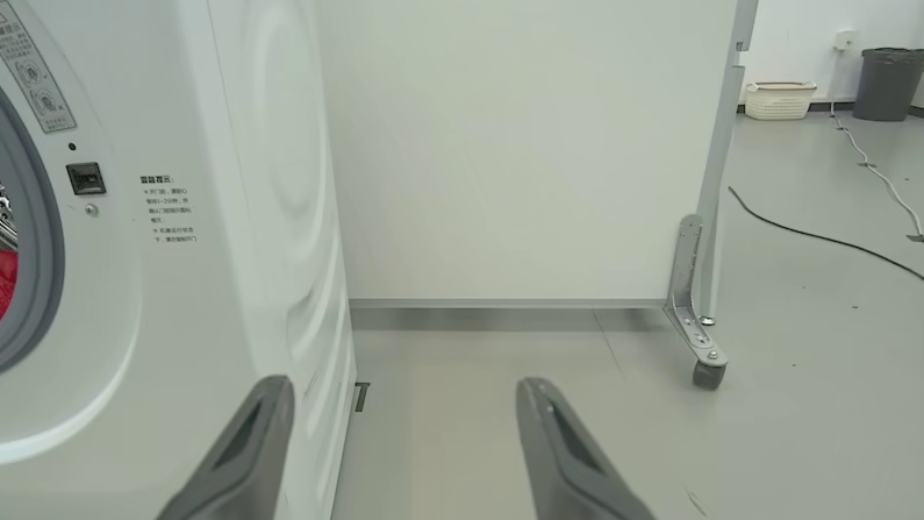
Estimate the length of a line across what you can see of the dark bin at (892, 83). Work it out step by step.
Physical size ≈ 21.7 cm
Opposite edges: (860, 78), (916, 88)
Apparent size = √((916 - 860)² + (88 - 78)²) = 57 px
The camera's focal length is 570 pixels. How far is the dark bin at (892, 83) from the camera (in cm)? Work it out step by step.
Depth = focal length · physical size / apparent size = 570 · 21.7 / 57 = 217.0 cm
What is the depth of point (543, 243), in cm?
94.7
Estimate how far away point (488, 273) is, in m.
0.984
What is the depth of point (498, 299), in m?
1.009
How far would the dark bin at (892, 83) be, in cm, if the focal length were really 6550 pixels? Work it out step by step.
Depth = focal length · physical size / apparent size = 6550 · 21.7 / 57 = 2493.6 cm
